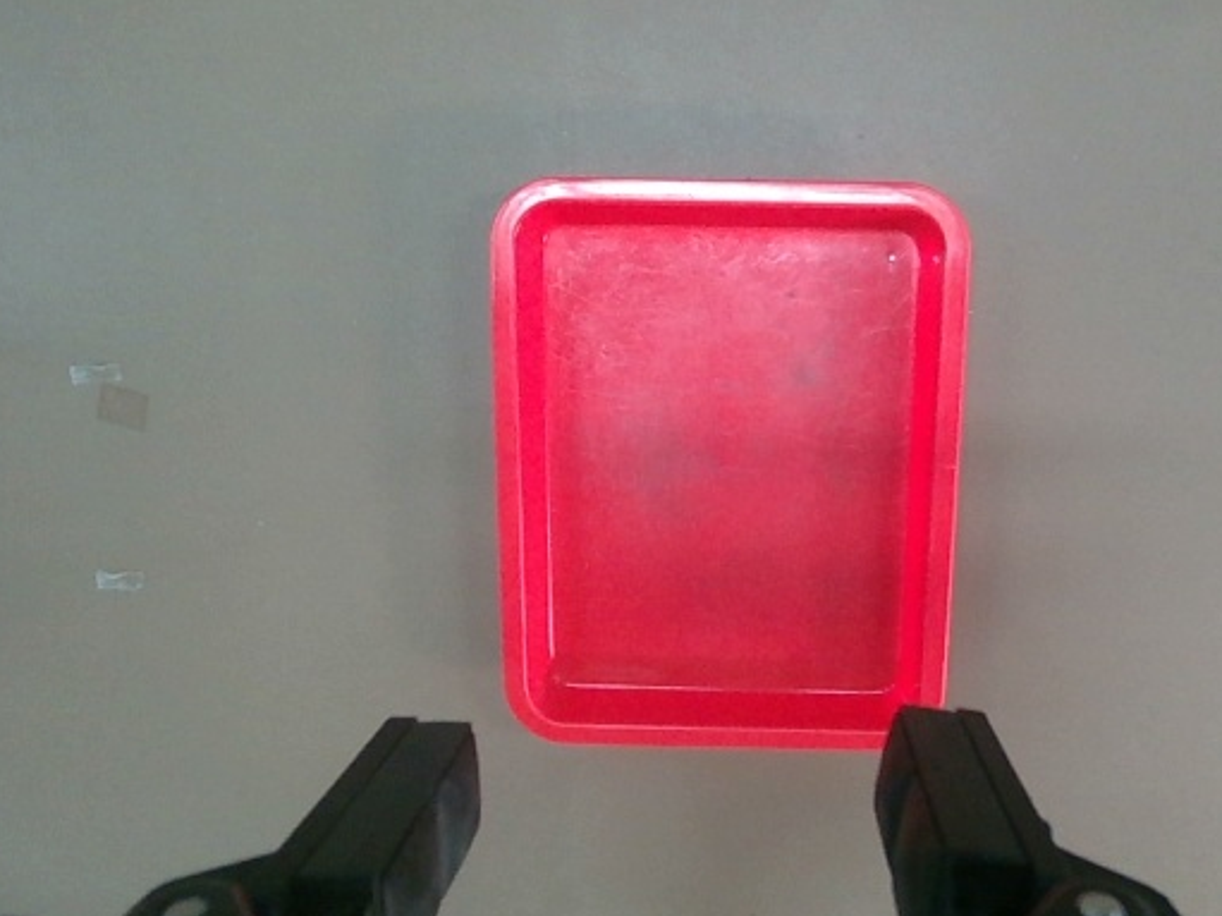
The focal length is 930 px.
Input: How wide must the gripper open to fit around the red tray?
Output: 10.3 inches
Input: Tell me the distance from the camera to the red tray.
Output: 21.6 inches
